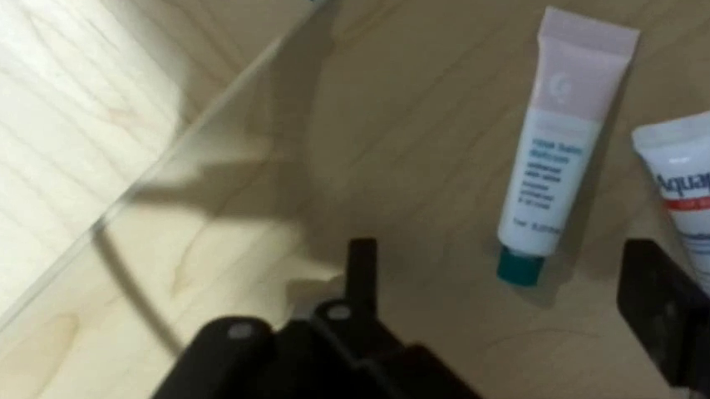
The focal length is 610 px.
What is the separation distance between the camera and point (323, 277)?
173mm

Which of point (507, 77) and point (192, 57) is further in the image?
point (192, 57)

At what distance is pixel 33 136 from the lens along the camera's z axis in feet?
0.790

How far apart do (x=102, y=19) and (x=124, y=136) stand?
1.69 inches

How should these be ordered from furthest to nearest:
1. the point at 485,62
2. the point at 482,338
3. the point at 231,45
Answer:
1. the point at 231,45
2. the point at 482,338
3. the point at 485,62

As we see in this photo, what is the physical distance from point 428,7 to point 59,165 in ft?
0.550

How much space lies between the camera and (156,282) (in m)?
0.174

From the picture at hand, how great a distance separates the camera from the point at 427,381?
0.092 m

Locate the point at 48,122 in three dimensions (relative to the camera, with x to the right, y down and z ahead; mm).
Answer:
(-115, -29, 239)

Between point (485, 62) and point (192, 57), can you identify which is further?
point (192, 57)

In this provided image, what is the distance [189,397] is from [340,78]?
0.086 m

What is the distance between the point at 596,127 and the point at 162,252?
12.0 centimetres

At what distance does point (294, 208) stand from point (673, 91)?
103 millimetres

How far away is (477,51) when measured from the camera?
0.492 ft

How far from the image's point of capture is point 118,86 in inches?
9.18

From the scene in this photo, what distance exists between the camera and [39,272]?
0.855 ft

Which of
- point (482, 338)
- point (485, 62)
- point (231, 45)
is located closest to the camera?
point (485, 62)

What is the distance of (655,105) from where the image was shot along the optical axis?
0.503 ft

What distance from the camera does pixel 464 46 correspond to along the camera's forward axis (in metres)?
0.150

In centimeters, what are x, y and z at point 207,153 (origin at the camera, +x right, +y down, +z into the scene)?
(-3.8, -1.2, 16.1)

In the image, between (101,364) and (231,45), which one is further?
(231,45)

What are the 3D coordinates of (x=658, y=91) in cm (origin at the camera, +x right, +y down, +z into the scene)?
(7.8, -2.8, 15.2)

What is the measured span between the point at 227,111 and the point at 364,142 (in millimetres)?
35
